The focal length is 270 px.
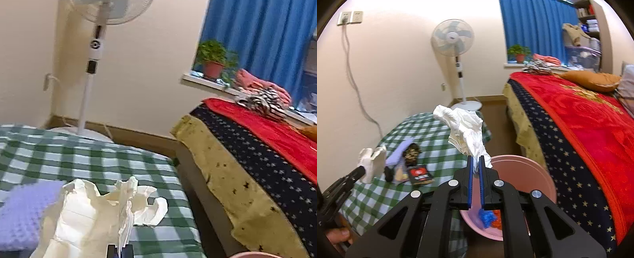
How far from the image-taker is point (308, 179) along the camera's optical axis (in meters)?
0.51

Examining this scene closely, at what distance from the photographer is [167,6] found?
60.41 inches

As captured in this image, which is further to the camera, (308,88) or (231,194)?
(308,88)

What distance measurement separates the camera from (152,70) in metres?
1.64

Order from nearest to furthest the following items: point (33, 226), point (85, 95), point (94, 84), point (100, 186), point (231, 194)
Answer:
point (33, 226) → point (100, 186) → point (231, 194) → point (85, 95) → point (94, 84)

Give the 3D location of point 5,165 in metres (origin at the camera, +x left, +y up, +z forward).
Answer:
(0.275, -0.056, 0.434)

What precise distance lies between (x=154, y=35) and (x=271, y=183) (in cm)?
121.7

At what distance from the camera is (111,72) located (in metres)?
1.59

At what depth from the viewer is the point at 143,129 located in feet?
5.75

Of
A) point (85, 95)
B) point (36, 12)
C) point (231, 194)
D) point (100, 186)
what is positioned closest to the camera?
point (100, 186)

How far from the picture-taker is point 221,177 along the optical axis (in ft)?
2.78

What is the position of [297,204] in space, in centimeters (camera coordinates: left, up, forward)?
(-29.3, -14.0, 49.9)

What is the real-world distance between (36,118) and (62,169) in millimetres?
862

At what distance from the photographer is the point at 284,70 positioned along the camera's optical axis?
243.8 cm

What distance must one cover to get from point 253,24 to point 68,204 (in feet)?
8.36

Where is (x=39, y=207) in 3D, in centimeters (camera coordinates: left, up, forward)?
(13.8, -8.8, 28.4)

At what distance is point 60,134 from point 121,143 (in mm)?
1089

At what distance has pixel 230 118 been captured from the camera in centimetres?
93.6

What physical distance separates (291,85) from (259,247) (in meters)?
2.32

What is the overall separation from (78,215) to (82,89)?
5.043ft

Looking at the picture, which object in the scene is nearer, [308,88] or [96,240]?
[96,240]

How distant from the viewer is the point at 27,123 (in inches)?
42.43

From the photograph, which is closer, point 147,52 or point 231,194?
point 231,194
